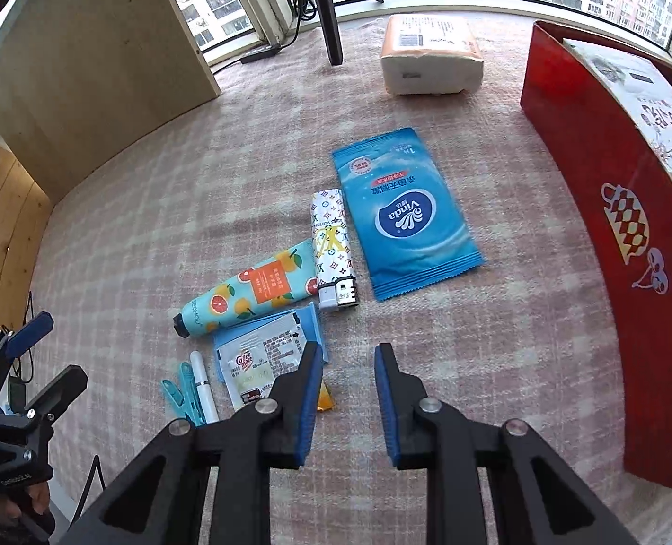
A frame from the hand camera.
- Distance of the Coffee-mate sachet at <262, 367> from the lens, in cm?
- 16.4 cm
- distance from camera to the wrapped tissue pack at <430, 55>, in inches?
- 6.8 in
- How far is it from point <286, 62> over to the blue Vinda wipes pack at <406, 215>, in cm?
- 29.3 cm
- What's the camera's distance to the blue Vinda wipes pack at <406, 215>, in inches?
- 7.0 in
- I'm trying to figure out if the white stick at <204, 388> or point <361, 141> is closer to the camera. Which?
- The white stick at <204, 388>
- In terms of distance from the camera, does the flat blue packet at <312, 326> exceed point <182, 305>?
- No
